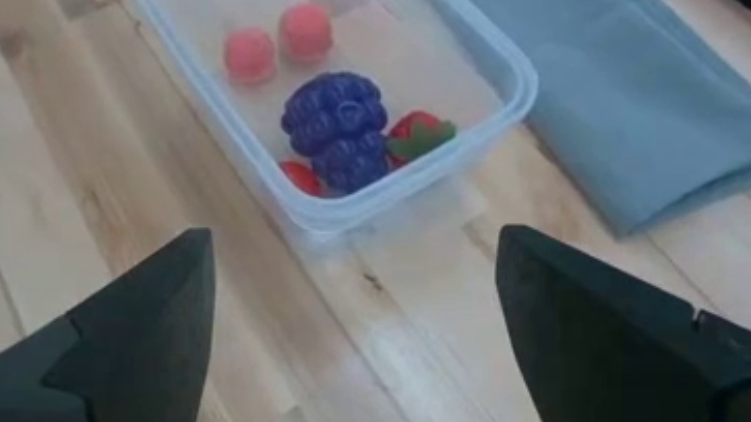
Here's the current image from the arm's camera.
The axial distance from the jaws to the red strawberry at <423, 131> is 0.207 meters.
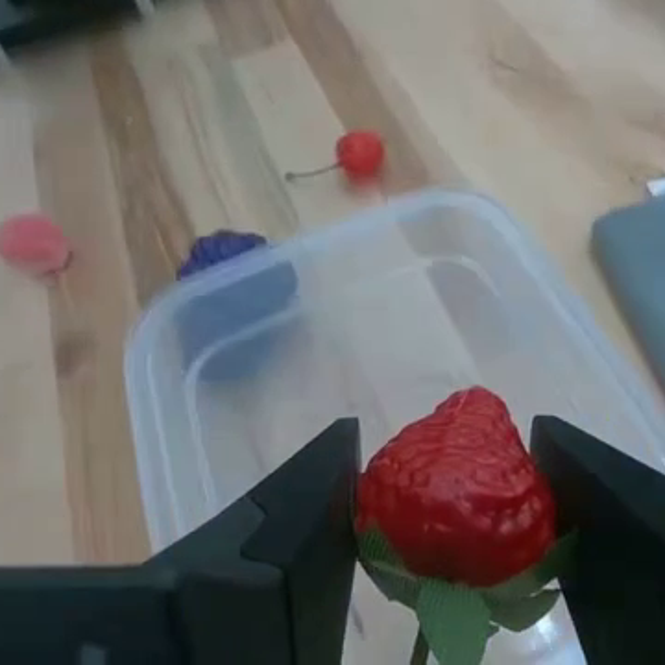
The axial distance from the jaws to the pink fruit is 0.199 meters.
